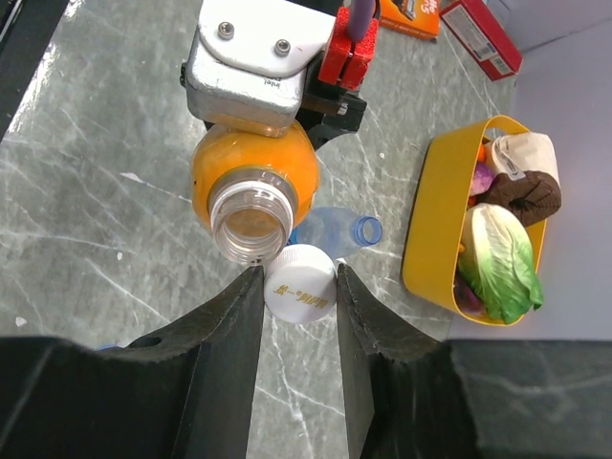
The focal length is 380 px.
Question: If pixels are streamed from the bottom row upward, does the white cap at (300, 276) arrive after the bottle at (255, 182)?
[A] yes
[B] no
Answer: B

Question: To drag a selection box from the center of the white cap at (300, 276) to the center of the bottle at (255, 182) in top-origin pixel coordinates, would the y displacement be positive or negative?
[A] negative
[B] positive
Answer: A

